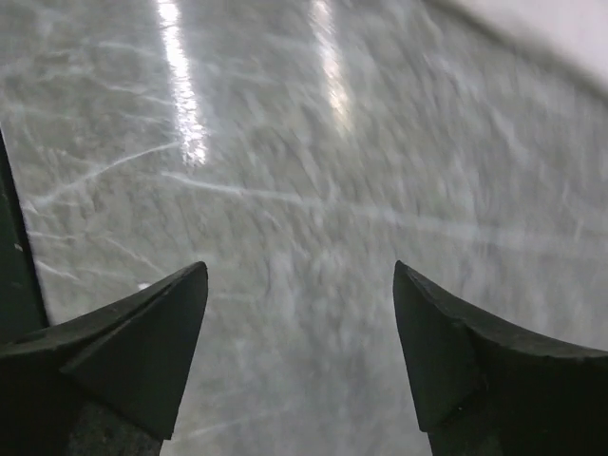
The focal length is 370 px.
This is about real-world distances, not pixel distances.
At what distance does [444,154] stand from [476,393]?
0.21 metres

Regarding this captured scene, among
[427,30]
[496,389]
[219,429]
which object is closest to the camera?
[496,389]

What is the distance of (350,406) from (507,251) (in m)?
0.16

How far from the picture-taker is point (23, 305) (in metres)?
0.27

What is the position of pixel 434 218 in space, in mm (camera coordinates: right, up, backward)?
(87, 5, -263)

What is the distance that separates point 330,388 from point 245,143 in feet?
0.61

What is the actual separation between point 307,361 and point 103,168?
0.655 feet

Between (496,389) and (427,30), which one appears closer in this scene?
(496,389)

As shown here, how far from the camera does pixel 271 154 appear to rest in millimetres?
260

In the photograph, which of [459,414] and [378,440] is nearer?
[459,414]

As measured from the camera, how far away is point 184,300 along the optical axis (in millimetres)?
123

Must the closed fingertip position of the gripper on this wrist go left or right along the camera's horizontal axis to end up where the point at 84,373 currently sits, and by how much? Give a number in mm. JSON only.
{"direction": "left", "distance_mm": 38}

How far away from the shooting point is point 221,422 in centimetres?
27.4

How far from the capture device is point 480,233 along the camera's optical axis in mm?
264

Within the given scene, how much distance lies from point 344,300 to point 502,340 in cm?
19.6

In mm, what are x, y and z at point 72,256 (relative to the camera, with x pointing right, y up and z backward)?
(-171, -21, -264)

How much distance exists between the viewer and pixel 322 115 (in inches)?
10.15

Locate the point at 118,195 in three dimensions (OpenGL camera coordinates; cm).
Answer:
(-13.6, 2.2, -26.1)

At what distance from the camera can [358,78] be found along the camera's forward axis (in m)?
0.26

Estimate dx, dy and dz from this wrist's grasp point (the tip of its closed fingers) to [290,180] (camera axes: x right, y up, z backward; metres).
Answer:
(-0.010, 0.051, -0.112)

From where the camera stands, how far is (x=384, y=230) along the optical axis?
10.37 inches

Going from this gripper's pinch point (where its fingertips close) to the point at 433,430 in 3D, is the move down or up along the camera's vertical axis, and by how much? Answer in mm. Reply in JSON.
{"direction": "down", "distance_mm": 36}

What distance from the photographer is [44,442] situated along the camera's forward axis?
0.07 meters

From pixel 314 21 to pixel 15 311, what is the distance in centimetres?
29.5

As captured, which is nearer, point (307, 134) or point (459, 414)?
point (459, 414)

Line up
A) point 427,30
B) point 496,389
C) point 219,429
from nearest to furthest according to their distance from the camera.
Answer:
point 496,389
point 427,30
point 219,429

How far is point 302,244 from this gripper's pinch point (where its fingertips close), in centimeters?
11.5
